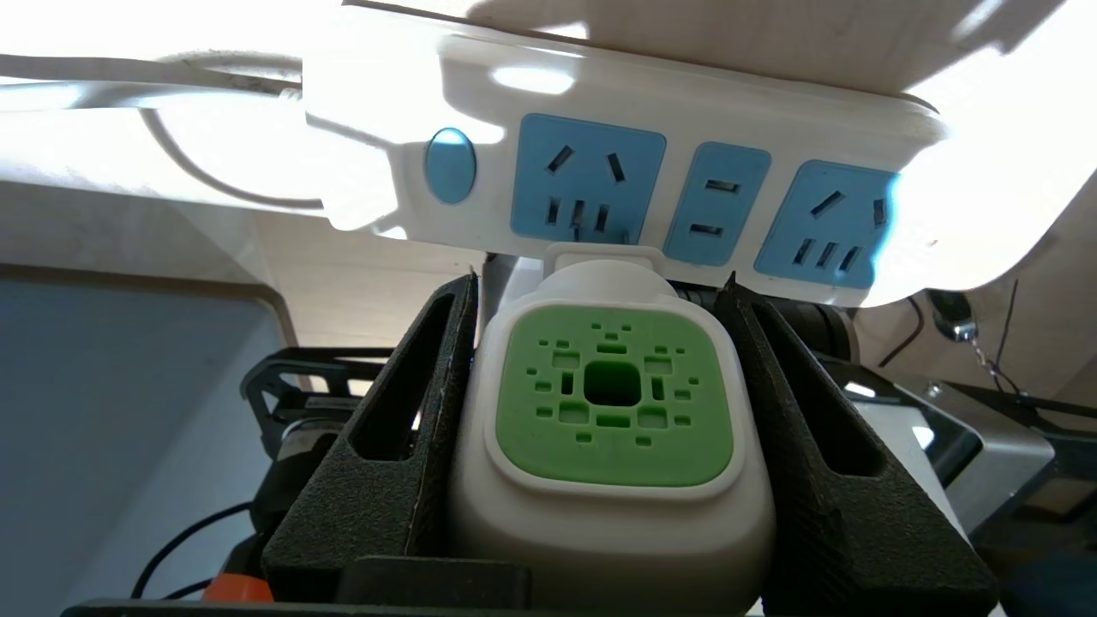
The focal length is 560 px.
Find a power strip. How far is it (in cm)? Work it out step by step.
Location: (651, 172)
Endpoints: (307, 111), (917, 205)
Apparent size = sqrt((917 - 307)^2 + (205 - 111)^2) = 617 px
Physical size: about 15.9 cm
Depth = focal length * physical size / apparent size = 560 * 15.9 / 617 = 14.4 cm
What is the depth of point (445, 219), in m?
0.158
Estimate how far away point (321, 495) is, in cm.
6.8
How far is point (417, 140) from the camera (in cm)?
14.4
